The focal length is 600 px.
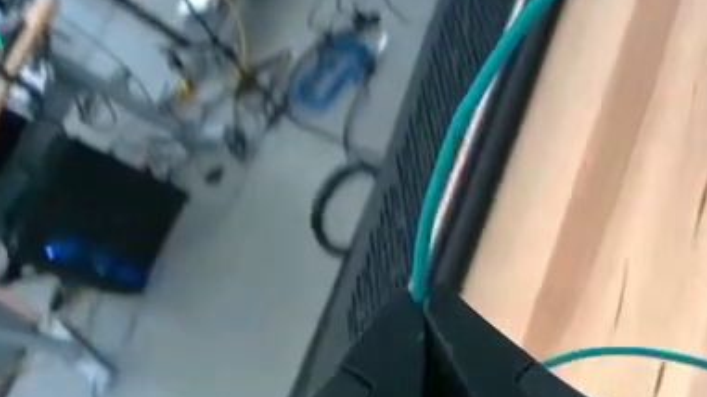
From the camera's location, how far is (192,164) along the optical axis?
250.6cm

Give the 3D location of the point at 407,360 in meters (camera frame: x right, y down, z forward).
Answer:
(0.007, 0.020, 0.074)

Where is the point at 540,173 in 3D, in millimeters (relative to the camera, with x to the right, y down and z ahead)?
(116, -16, 370)

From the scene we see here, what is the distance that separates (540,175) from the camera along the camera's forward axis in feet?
1.215

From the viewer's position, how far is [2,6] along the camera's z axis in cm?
220.2

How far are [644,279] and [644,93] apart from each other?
113 mm

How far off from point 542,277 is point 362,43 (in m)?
1.736

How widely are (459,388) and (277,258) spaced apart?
1791 millimetres

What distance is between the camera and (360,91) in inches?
73.96

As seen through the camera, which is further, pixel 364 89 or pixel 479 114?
pixel 364 89

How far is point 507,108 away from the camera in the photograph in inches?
15.40

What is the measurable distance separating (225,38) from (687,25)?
2520 mm

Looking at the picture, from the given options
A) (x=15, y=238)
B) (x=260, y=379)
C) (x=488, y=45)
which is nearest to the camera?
(x=488, y=45)

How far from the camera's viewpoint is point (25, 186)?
7.032 feet

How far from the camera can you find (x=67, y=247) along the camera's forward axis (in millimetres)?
2198

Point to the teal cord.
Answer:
(416,290)

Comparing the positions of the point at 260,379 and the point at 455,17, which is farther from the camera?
the point at 260,379

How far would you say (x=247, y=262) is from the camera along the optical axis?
193.4cm
